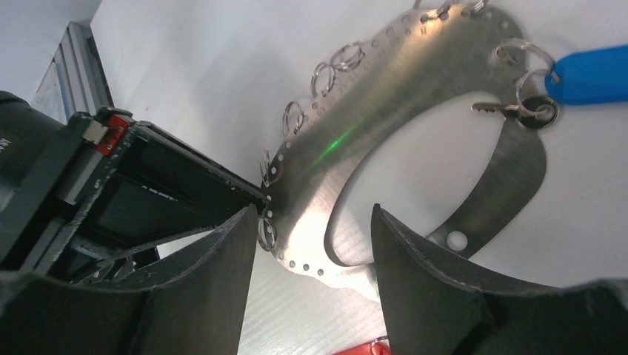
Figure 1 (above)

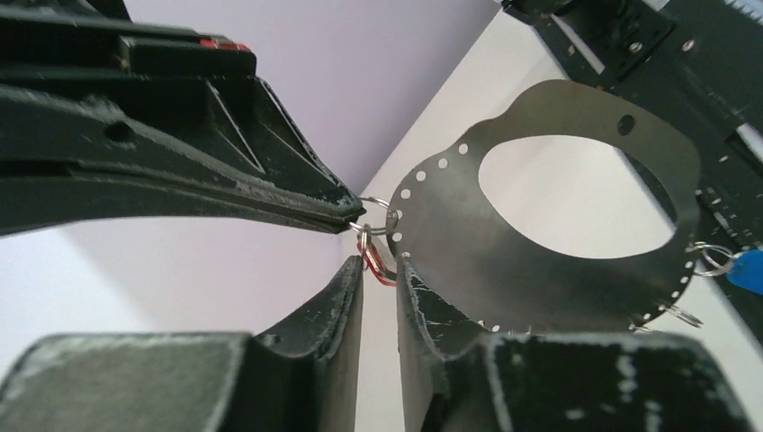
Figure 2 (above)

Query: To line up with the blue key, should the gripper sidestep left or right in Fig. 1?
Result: right
